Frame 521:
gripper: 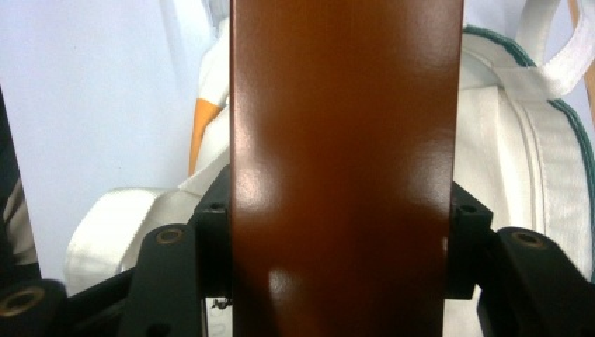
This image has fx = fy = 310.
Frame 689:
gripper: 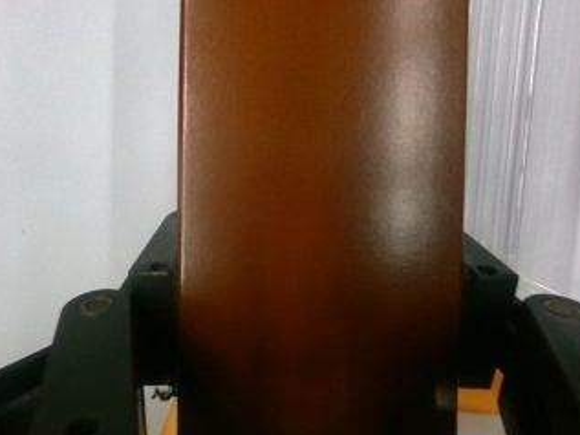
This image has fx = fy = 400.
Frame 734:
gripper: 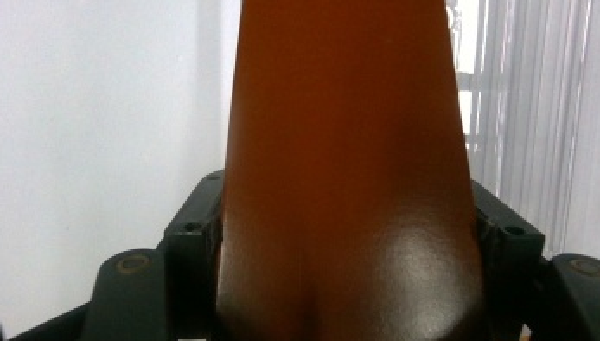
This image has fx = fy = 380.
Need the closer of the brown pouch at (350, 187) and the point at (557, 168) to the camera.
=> the brown pouch at (350, 187)
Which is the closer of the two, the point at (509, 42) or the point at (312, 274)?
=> the point at (312, 274)
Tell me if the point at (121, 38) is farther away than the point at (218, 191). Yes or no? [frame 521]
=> yes
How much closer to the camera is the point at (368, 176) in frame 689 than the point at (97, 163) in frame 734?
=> 12.5 centimeters
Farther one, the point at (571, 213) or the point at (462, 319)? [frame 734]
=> the point at (571, 213)
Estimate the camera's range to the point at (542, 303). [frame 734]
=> approximately 6.8 centimeters
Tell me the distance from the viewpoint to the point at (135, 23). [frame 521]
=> approximately 24.7 centimeters
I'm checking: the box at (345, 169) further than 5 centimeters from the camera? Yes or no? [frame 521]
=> yes
